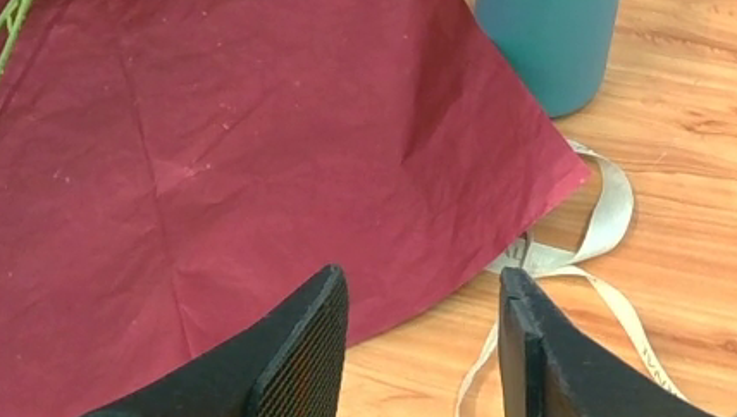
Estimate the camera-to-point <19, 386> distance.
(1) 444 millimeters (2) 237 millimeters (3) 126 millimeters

(1)

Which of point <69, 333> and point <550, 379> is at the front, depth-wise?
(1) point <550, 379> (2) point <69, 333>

(1)

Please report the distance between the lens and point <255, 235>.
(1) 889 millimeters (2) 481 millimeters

(2)

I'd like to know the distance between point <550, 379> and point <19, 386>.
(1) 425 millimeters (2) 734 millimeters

(1)

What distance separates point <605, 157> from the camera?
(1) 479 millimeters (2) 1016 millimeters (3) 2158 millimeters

(1)

